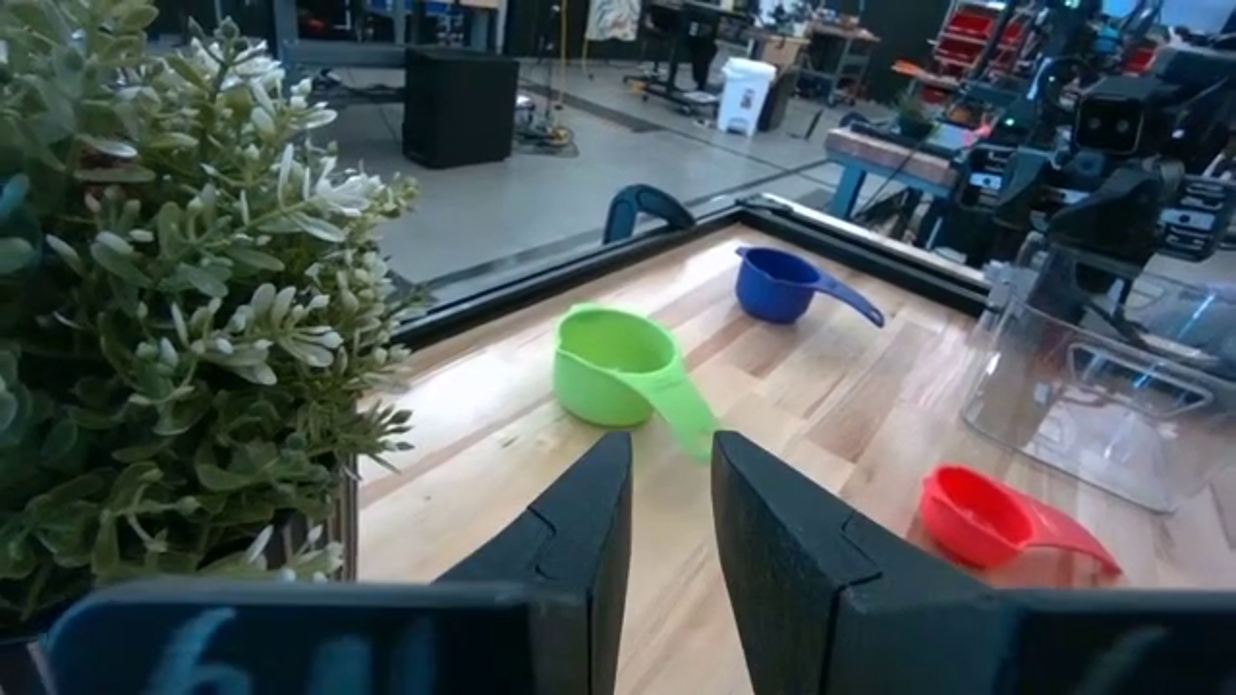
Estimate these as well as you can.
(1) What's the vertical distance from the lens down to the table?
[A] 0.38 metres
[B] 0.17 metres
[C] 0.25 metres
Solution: C
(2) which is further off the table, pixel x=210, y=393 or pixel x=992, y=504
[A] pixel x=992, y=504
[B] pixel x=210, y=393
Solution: B
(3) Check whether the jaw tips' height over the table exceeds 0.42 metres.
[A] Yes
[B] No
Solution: B
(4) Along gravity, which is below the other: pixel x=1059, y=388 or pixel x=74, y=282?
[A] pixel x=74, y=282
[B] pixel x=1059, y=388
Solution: B
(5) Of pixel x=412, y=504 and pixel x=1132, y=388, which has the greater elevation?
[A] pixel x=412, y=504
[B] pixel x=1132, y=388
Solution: B
